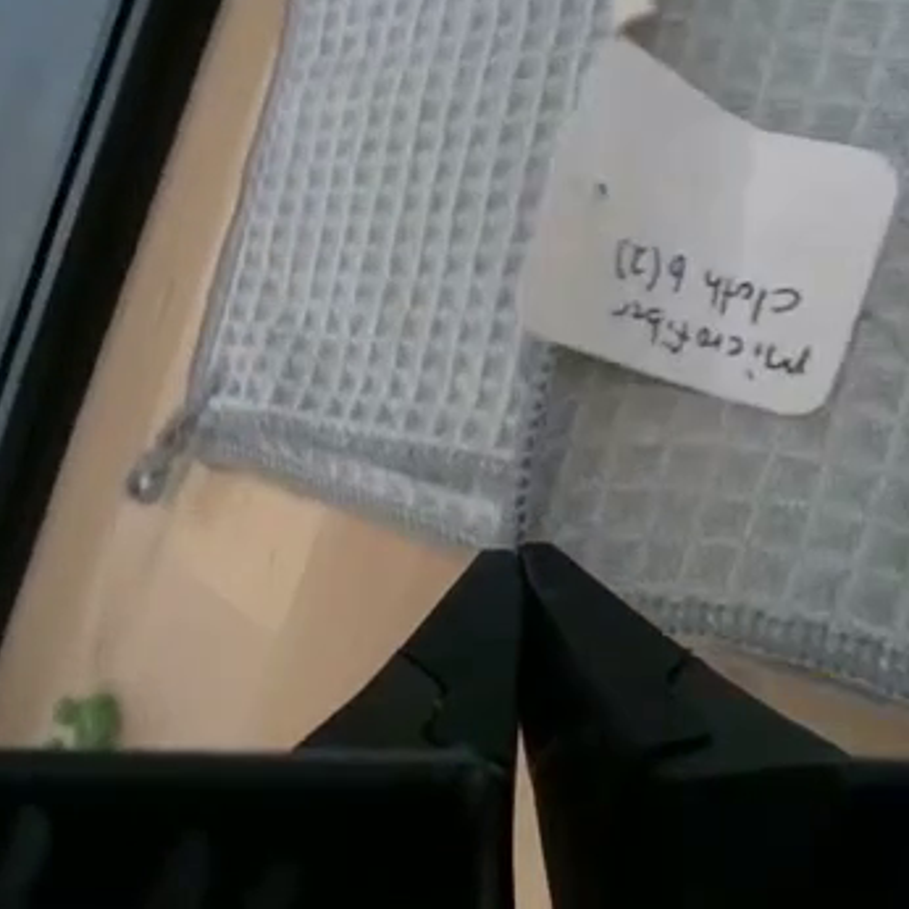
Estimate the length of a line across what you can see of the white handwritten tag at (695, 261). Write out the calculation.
Actual size ≈ 4.6 cm
Endpoints: (656, 376), (745, 120)
Apparent size = √((745 − 656)² + (376 − 120)²) = 271 px
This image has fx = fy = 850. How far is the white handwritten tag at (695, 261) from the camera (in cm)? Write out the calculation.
Depth = focal length × actual size ÷ apparent size = 850 × 4.6 ÷ 271 = 14.4 cm
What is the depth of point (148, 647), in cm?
21.4
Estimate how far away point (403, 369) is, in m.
0.181
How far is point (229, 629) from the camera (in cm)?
20.0
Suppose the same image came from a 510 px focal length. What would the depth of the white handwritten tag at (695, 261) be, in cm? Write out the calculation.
Depth = focal length × actual size ÷ apparent size = 510 × 4.6 ÷ 271 = 8.7 cm
